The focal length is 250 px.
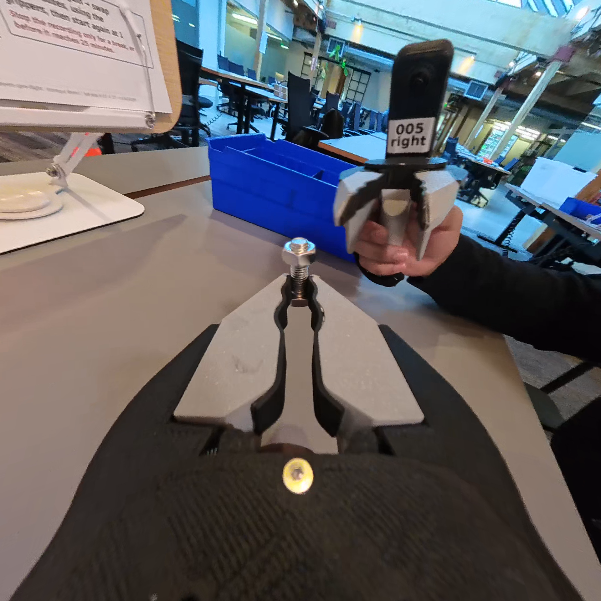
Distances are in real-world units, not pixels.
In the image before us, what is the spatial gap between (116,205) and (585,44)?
7.807 metres

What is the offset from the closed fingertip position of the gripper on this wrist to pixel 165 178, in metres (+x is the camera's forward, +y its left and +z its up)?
(0.324, 0.254, 0.216)

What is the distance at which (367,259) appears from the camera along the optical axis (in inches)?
10.63

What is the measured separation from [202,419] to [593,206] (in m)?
3.011

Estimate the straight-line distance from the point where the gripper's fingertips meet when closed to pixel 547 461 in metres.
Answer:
0.279

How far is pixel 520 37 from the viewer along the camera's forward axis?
15.197ft

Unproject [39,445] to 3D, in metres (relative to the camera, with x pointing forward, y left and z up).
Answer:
(0.145, 0.150, -0.084)

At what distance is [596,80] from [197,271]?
334.01 inches

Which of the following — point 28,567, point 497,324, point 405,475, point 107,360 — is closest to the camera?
point 405,475

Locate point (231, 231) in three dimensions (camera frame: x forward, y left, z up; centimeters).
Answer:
(39.0, 10.7, 10.7)

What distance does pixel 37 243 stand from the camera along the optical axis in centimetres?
26.4

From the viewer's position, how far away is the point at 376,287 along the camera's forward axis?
1.223 ft

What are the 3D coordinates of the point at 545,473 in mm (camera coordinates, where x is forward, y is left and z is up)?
(215, -209, -147)

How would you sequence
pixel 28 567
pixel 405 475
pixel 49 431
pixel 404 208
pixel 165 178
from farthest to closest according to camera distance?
pixel 165 178
pixel 404 208
pixel 49 431
pixel 28 567
pixel 405 475

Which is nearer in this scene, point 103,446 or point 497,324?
point 103,446

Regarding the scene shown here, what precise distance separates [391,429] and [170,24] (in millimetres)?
446

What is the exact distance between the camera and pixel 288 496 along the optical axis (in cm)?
4.7

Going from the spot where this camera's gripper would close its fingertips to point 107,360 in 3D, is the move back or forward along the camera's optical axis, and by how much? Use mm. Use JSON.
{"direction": "forward", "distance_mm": 39}

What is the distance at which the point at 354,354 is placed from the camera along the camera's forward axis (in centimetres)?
8.3

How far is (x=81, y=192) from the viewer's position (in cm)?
35.5

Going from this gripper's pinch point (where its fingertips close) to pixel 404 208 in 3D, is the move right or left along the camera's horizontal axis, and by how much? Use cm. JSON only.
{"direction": "right", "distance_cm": 9.7}

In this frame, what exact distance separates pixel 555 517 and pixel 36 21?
1.790 feet

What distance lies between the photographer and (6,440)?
143mm

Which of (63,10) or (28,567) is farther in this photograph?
(63,10)

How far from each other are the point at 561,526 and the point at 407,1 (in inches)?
310.32

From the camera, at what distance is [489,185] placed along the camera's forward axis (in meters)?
4.825

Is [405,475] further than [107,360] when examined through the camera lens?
No
